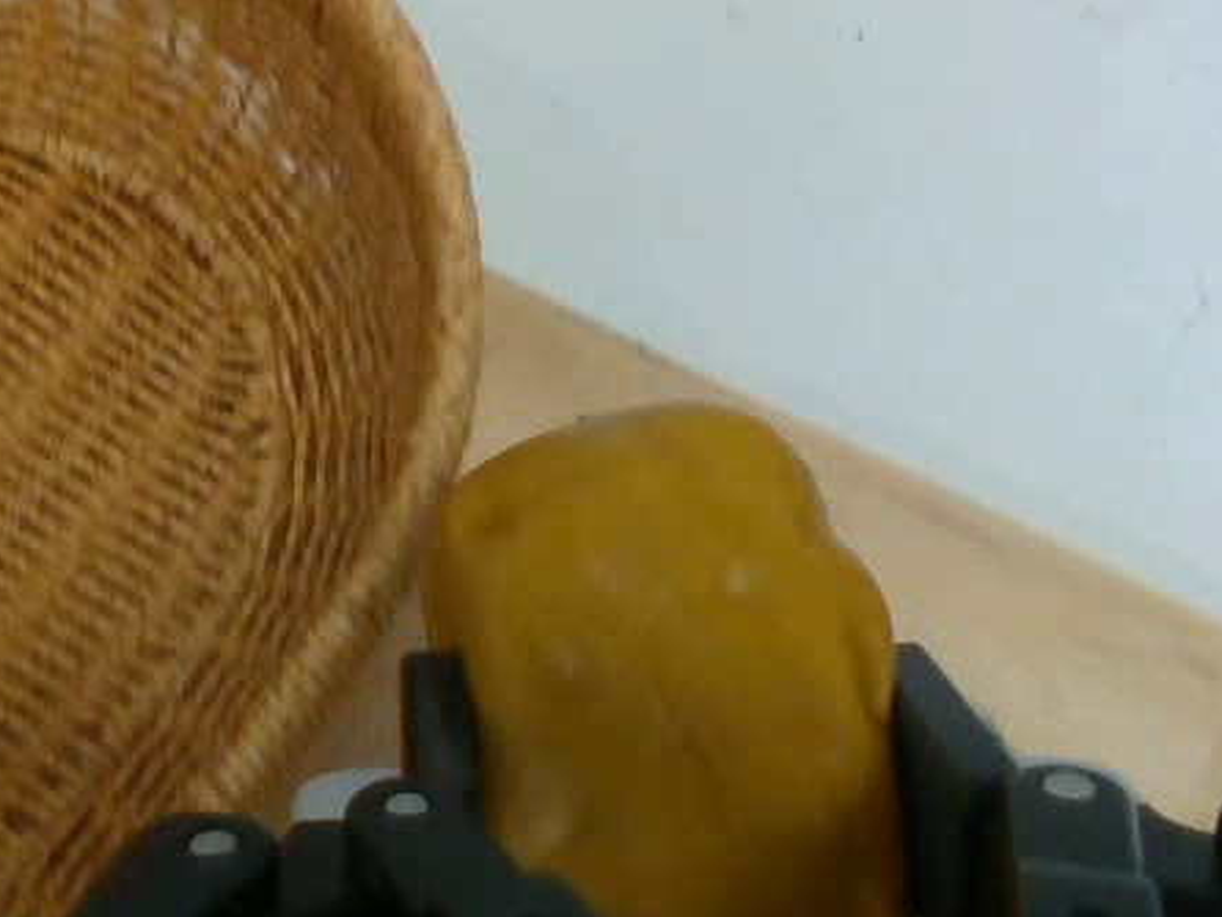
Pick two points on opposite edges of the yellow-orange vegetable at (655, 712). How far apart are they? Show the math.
True span ≈ 4.3 cm
Edge pixels: (483, 735), (893, 682)
Span in the image = √((893 − 483)² + (735 − 682)²) = 413 px
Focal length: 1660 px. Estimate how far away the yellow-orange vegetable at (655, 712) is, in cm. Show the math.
Depth = focal length × true span / span in the image = 1660 × 4.3 / 413 = 17.3 cm
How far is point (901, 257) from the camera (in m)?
0.372
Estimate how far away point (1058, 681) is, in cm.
32.3
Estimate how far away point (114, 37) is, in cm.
37.0
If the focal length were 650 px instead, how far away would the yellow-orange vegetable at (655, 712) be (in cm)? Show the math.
Depth = focal length × true span / span in the image = 650 × 4.3 / 413 = 6.8 cm
